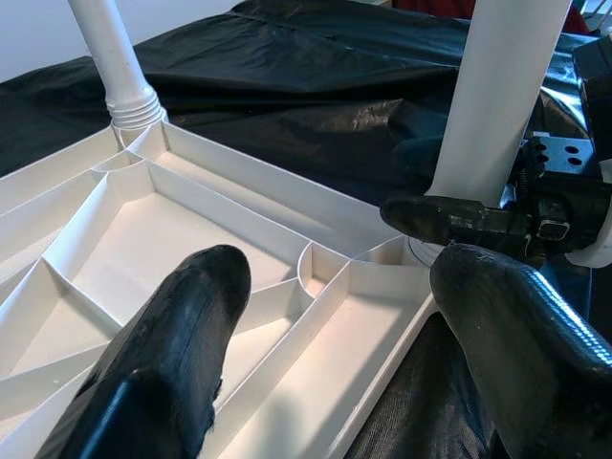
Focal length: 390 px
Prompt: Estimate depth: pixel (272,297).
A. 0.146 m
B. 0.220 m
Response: B.

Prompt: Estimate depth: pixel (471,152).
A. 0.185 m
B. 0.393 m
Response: A.

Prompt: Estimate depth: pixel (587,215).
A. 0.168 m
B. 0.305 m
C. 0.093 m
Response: A.

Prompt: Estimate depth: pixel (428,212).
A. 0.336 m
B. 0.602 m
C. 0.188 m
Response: C.

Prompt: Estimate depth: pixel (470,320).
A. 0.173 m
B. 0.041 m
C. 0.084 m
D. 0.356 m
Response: C.

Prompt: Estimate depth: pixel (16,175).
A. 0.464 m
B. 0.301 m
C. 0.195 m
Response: B.

